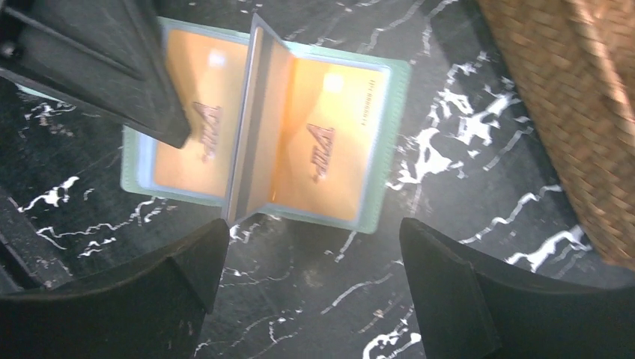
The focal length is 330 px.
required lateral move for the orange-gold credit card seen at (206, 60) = left
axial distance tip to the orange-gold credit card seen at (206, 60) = 8.2 centimetres
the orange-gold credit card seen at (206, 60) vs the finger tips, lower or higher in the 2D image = higher
